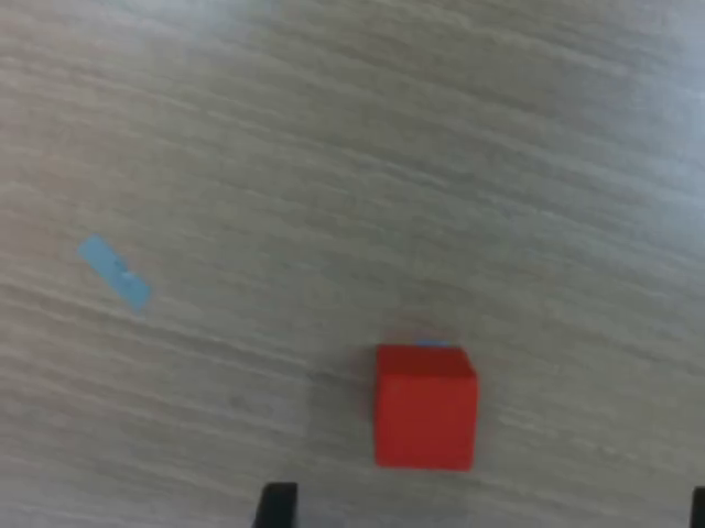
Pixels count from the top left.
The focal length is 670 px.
- How wide is the cube located at (426, 384), for grasping purposes? I need it in centimetres. Reply in plain English.
- The width of the cube located at (426, 384) is 2.5 centimetres.
- What's the z-distance of the cube located at (426, 384) from the camera? I need it in centimetres. Reply in plain English.
- The cube located at (426, 384) has a depth from the camera of 17.0 centimetres.
